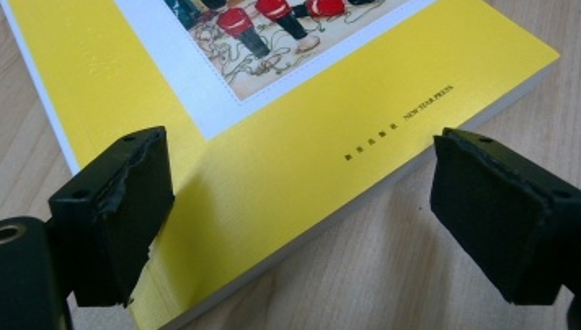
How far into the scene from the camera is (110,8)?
140mm

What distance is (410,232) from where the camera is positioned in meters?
0.109

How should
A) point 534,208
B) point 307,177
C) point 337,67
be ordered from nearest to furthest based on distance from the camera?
1. point 534,208
2. point 307,177
3. point 337,67

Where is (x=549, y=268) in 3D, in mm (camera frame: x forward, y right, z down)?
(68, 49, 20)

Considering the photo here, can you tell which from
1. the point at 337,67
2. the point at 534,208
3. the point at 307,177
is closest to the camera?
the point at 534,208

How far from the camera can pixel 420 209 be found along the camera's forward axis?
0.112m

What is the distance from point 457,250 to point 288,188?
0.054 metres

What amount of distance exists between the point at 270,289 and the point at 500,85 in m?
0.089

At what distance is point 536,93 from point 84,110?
161mm

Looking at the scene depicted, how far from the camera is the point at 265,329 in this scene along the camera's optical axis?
0.326 feet

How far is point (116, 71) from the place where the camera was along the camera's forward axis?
127mm

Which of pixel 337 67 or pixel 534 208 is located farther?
pixel 337 67

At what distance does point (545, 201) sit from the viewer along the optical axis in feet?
0.211

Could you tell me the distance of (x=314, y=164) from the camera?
0.323 feet

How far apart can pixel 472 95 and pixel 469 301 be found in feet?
0.190

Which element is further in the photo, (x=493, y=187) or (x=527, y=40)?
(x=527, y=40)

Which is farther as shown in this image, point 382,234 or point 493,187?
point 382,234

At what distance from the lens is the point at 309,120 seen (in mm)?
104

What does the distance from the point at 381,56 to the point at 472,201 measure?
0.059m

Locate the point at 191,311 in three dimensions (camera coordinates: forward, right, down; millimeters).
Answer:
(95, -27, 39)

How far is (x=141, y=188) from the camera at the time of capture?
77 millimetres

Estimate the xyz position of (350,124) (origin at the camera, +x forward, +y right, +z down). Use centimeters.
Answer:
(10.2, 1.7, -1.2)

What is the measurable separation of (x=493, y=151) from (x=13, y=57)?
0.183 metres
